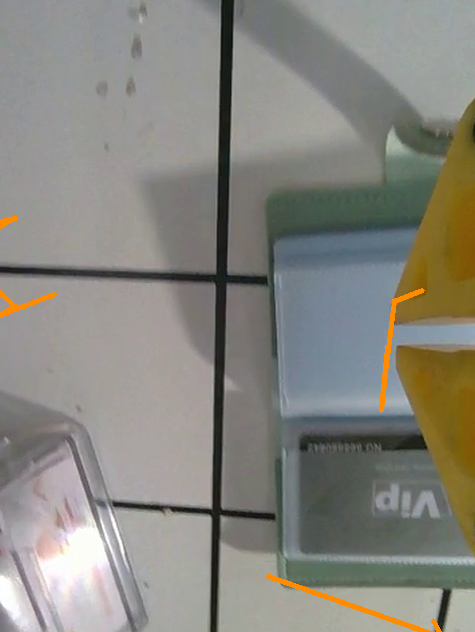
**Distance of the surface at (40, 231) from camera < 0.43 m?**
yes

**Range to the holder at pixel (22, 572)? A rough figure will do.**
0.19 m

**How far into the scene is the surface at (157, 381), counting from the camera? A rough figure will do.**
0.20 m

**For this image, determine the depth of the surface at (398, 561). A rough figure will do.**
0.21 m

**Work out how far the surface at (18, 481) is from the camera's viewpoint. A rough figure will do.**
0.19 m

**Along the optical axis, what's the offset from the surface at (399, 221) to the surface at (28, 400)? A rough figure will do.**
0.04 m

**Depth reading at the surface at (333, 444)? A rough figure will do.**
0.20 m

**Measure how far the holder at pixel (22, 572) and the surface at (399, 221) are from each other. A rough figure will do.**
0.19 m

